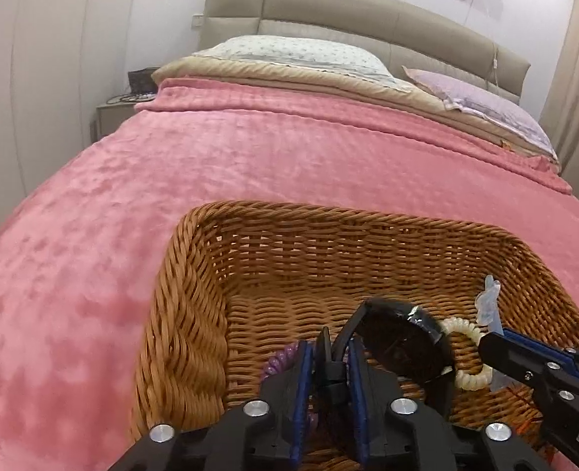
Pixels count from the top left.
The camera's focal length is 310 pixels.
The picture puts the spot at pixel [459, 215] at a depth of 0.40m.
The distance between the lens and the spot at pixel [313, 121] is 0.73m.
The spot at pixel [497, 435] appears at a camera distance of 0.05m.
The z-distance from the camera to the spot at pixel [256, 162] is 0.44m.
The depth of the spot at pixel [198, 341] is 0.14m.
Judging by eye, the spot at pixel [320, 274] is 0.22m from the camera.
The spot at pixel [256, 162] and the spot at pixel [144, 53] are 1.62m apart.
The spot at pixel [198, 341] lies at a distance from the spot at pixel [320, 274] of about 0.11m.
